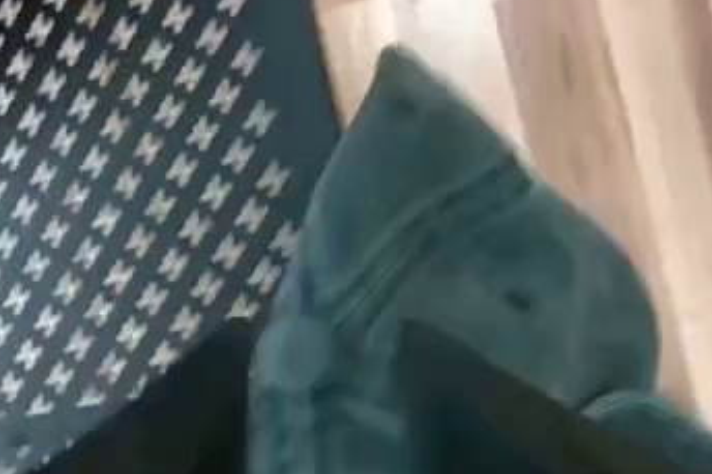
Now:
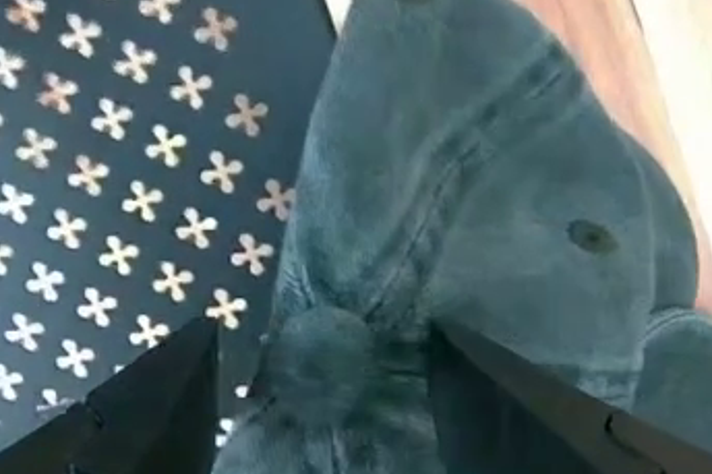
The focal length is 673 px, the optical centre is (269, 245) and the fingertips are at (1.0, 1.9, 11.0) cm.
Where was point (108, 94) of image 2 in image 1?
[181, 154]
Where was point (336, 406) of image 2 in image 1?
[304, 385]
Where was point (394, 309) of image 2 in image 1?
[354, 326]
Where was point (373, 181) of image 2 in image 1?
[351, 232]
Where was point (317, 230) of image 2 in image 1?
[309, 266]
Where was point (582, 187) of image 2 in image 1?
[520, 266]
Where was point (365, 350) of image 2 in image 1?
[329, 351]
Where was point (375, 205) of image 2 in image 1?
[350, 249]
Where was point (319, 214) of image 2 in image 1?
[310, 249]
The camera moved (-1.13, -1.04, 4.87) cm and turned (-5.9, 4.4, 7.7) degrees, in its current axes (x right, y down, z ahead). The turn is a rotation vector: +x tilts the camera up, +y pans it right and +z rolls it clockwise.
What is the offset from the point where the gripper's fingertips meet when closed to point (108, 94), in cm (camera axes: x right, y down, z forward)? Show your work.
In image 1: (181, 154)
Lens distortion: small
Corrected for the turn = (181, 154) rotated by (5.9, -4.4, -7.7) degrees = (109, 97)
Disparity in y = 97 − 94 = 3 px, too small to triangulate
Depth by eye ≈ 12.3 cm
Right of the camera = (x − centre x) × depth / focal length = (108 − 269) × 12.3 / 673 = -2.9 cm
Down from the camera = (y − centre y) × depth / focal length = (94 − 245) × 12.3 / 673 = -2.8 cm
Offset = (right, down, depth) − fingertips = (-2.9, -2.8, 12.3) − (1.0, 1.9, 11.0) = (-3.9, -4.7, 1.3) cm
If I closed now, would that point be between the fingertips? no
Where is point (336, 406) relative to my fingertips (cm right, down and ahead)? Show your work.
In image 1: (304, 385)
Lens distortion: small
Corrected for the turn = (304, 385) rotated by (5.9, -4.4, -7.7) degrees = (266, 312)
Disparity in y = 312 − 406 = -94 px
Pixels from centre = 312 − 245 = 67 px
Depth = (focal length × move down − pixels from centre × move ahead) / disparity = (673 × (-1.04) − 67 × 4.87) / (-94) = (-699.92 − 326.29) / (-94) = -1026.21 / (-94) = 10.9 cm
Right of the camera = (x − centre x) × depth / focal length = (336 − 269) × 10.9 / 673 = 1.1 cm
Down from the camera = (y − centre y) × depth / focal length = (406 − 245) × 10.9 / 673 = 2.6 cm
Offset = (right, down, depth) − fingertips = (1.1, 2.6, 10.9) − (1.0, 1.9, 11.0) = (0.1, 0.7, -0.1) cm
If I closed now, would that point be between the fingertips? yes
